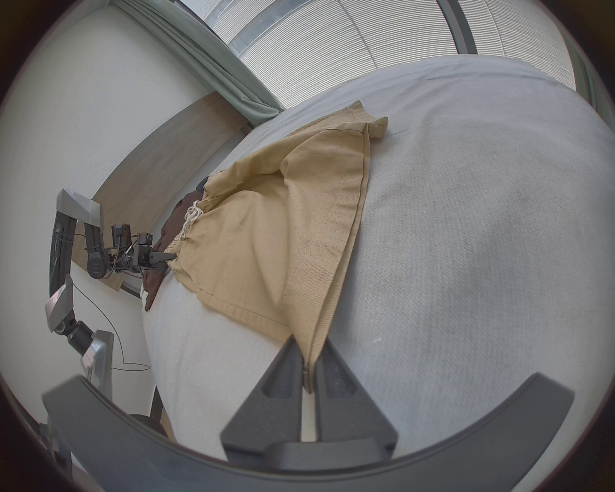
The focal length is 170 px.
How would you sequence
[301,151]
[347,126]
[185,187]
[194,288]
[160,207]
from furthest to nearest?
[185,187] > [160,207] > [194,288] > [301,151] > [347,126]

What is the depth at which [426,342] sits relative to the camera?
0.063 metres

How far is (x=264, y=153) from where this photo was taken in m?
0.207

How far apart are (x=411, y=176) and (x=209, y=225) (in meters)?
0.296

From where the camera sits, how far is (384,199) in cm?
12.3

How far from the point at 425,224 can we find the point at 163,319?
0.427 metres

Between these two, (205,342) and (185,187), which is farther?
(185,187)

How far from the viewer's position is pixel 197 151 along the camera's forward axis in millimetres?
883

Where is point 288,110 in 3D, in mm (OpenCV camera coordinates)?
(-115, -894, 899)

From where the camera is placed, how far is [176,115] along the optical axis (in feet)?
2.413

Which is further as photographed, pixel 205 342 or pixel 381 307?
pixel 205 342

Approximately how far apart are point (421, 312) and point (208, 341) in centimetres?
19.7

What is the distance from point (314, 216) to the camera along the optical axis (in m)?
0.135

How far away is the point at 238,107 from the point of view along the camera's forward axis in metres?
0.955

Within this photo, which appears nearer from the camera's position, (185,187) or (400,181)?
(400,181)

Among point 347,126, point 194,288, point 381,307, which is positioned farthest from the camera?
point 194,288

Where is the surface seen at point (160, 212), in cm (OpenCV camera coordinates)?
(-82.2, -19.2, 74.3)

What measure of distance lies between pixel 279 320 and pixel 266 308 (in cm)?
1.7

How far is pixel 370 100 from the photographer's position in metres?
0.278

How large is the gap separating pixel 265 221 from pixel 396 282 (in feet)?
0.462

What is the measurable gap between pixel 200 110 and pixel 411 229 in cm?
147.0

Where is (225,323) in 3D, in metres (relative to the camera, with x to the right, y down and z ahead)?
(-0.081, 0.077, 0.148)

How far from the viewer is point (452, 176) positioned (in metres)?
0.096
